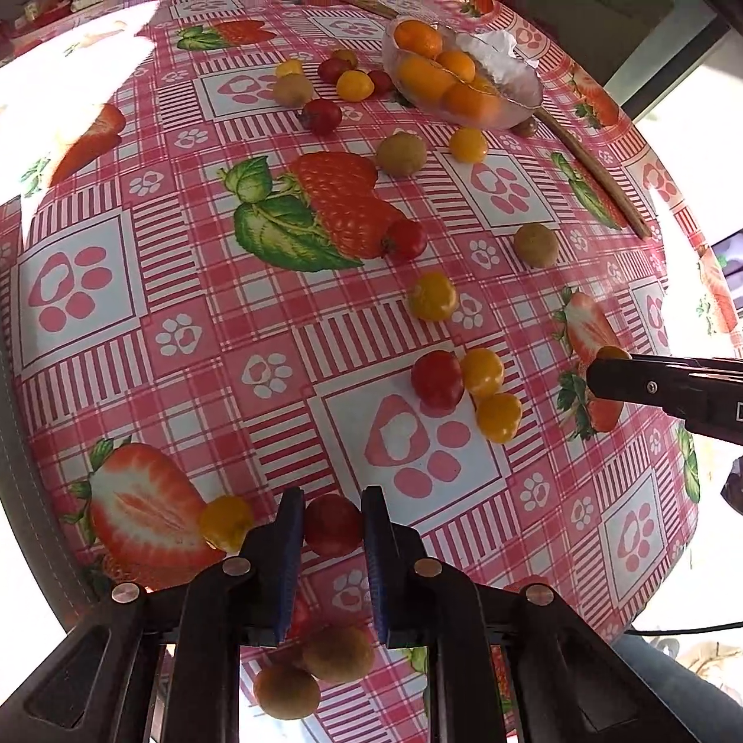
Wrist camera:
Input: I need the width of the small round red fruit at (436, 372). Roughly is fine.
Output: 2 cm
